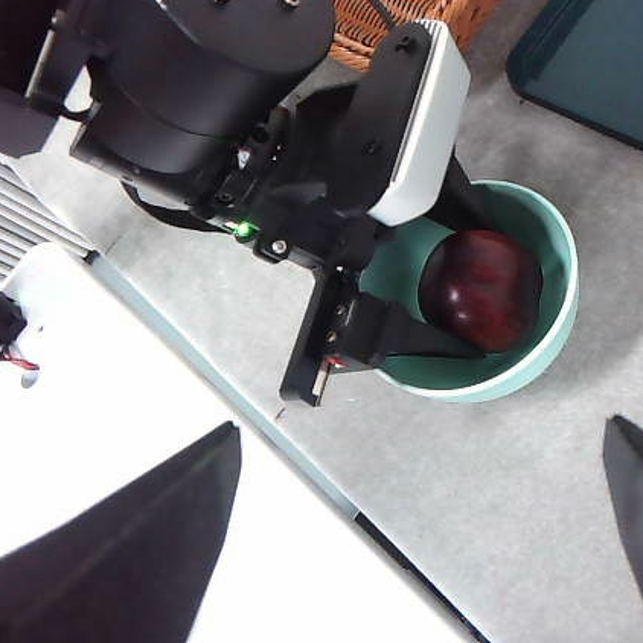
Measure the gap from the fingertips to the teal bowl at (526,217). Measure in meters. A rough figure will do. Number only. 0.24
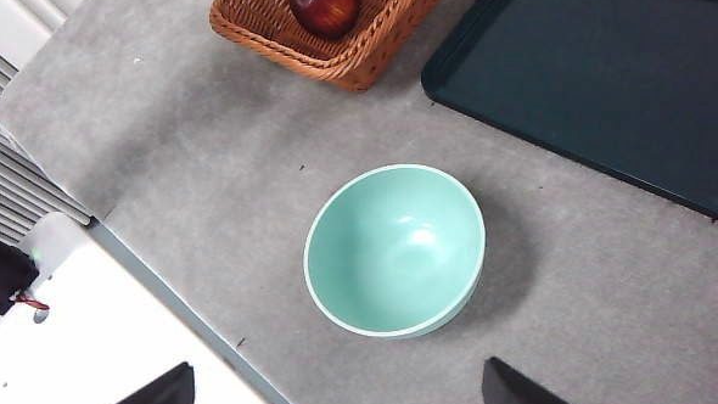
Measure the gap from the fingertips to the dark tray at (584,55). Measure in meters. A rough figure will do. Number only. 0.38
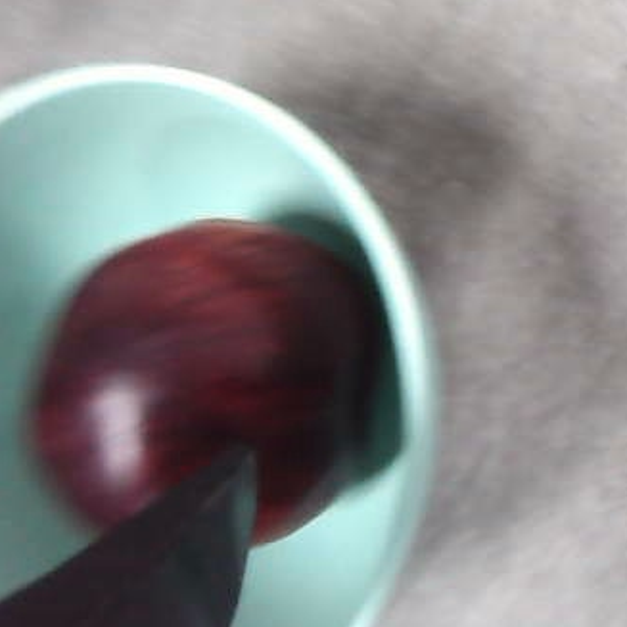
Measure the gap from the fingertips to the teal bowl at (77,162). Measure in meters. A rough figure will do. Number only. 0.10
